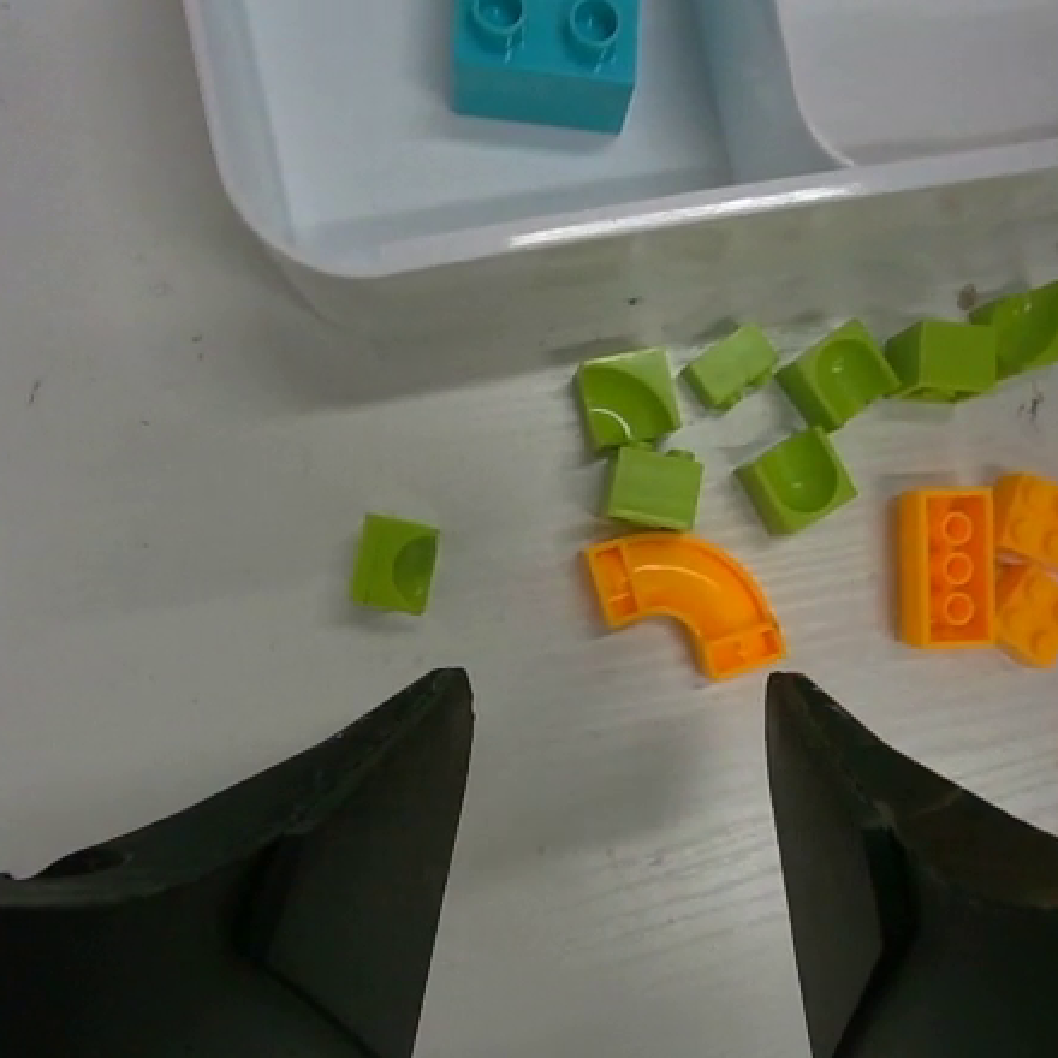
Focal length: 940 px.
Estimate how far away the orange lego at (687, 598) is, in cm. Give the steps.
Physical span ≈ 4.3 cm
Opposite edges: (586, 548), (784, 647)
Span in pixels = √((784 − 586)² + (647 − 548)²) = 221 px
Depth = focal length × physical span ÷ span in pixels = 940 × 4.3 ÷ 221 = 18.3 cm
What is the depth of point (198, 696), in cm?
17.2
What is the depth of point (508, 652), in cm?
18.2
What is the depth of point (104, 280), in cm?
16.7
